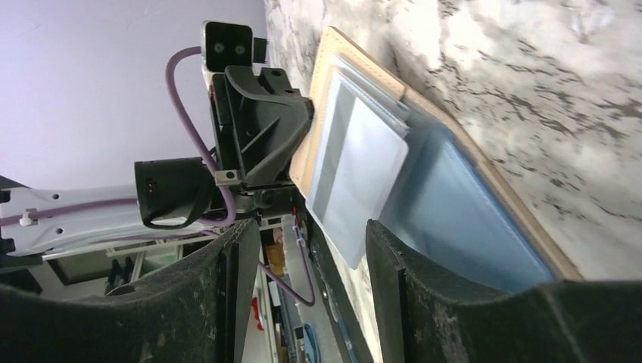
**Would nudging the whitish credit card at pixel x=356, y=170 rightward in the camera's view give it more room from the light blue card at pixel x=462, y=212?**
no

**In a pixel editor, which arrow, right or left, would you hold to drag a marker placed on the light blue card at pixel x=462, y=212 over to the whitish credit card at pixel x=356, y=170?**
left

